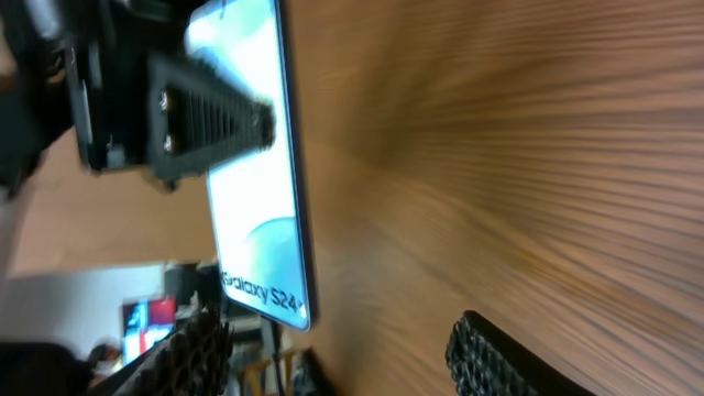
Operator: Work out how far the gripper fingertips are from the phone at (235, 32).
[A] 13.7cm [B] 28.8cm
Robot: A
